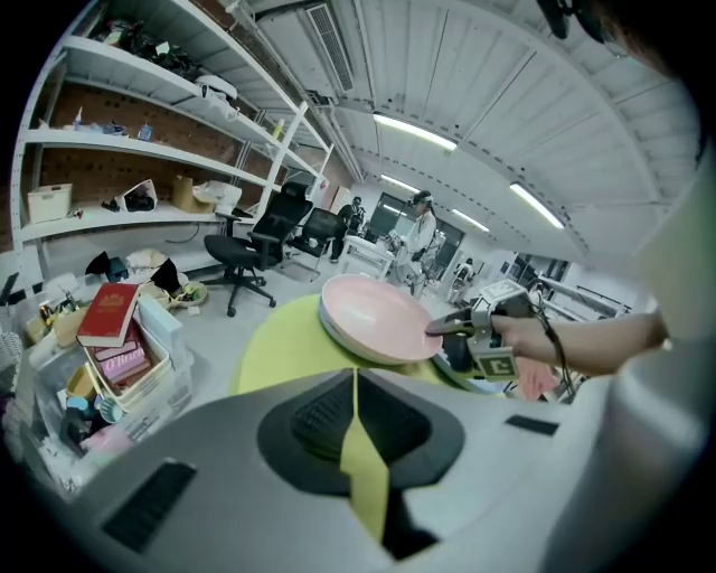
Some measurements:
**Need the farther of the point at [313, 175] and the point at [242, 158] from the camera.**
Farther: the point at [313, 175]

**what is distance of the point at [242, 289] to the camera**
Close to 4.6 feet.

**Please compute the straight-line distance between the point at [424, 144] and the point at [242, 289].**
Just about 11.9 feet.

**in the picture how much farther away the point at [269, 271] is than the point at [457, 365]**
5.7 feet more distance.

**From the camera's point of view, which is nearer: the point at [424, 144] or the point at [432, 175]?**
the point at [424, 144]

